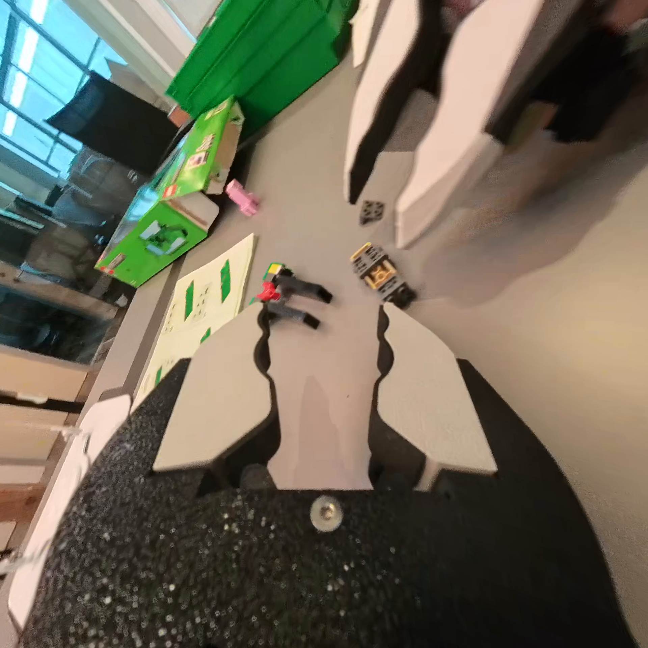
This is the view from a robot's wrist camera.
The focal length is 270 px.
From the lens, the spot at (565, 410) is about 10 cm away.
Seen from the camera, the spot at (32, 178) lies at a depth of 443 cm.
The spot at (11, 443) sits 252 cm from the camera.
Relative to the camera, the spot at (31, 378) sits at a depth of 270 cm.
